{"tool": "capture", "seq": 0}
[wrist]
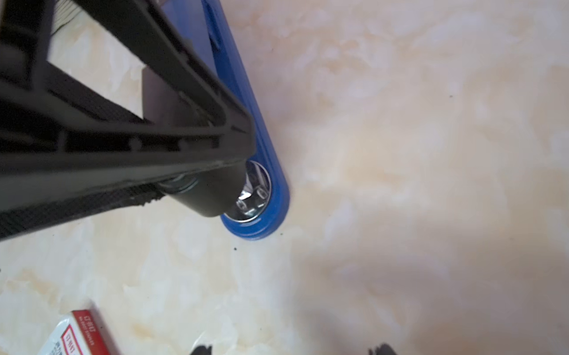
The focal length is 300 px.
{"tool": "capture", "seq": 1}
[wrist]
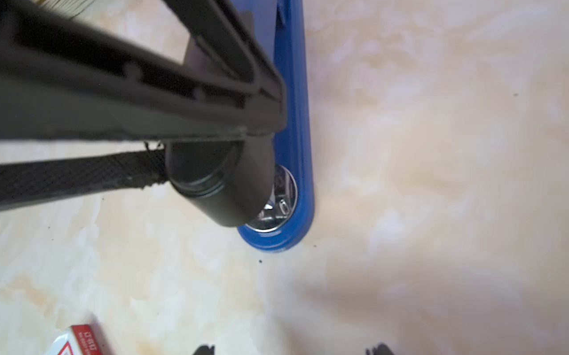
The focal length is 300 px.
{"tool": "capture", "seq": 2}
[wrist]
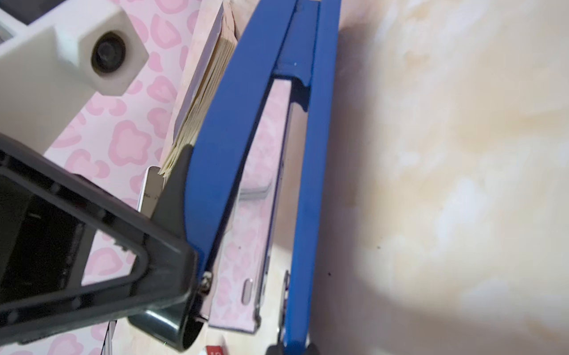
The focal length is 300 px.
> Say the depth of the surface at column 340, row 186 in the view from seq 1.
12.7 centimetres
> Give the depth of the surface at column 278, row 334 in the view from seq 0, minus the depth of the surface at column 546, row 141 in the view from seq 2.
6.0 centimetres
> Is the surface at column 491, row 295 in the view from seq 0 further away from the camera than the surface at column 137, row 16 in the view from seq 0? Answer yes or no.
Yes
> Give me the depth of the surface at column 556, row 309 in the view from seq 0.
9.5 centimetres
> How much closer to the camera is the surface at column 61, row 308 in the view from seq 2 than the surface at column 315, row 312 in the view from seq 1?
3.0 centimetres
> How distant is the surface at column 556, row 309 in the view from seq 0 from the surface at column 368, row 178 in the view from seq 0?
7.6 centimetres
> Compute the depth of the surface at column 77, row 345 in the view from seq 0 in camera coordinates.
16.0 centimetres
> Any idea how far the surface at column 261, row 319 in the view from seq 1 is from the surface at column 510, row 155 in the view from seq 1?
11.2 centimetres
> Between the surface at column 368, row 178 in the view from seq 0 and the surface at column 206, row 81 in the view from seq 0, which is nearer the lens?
The surface at column 206, row 81 in the view from seq 0
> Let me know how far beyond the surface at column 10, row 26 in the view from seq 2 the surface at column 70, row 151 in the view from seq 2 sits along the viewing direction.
47.3 centimetres
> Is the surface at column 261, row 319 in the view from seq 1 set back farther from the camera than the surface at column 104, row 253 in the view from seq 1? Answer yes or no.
No
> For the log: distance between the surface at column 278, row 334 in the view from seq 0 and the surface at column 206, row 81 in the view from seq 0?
10.2 centimetres
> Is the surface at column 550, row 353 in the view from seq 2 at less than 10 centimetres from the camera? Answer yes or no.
Yes
